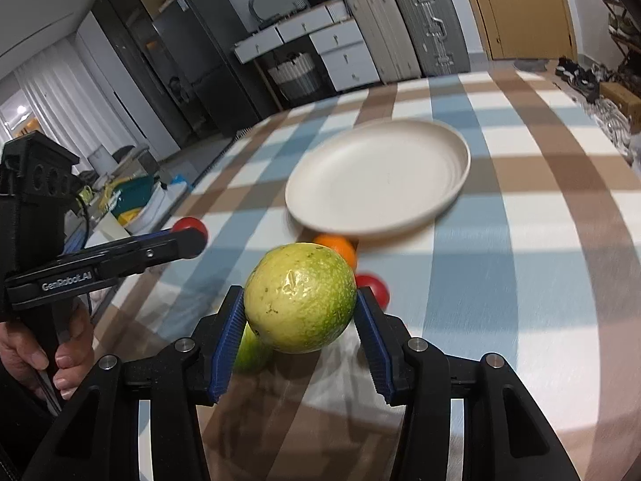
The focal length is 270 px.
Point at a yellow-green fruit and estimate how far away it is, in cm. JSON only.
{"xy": [254, 354], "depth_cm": 16.0}
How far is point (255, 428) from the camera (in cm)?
14.7
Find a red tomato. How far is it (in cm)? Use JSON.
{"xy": [187, 222], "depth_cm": 17.8}
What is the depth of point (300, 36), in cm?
154.8
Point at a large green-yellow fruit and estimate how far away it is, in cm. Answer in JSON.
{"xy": [300, 292], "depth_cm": 9.5}
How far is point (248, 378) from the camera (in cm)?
17.9
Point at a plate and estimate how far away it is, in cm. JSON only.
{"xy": [384, 177], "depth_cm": 27.7}
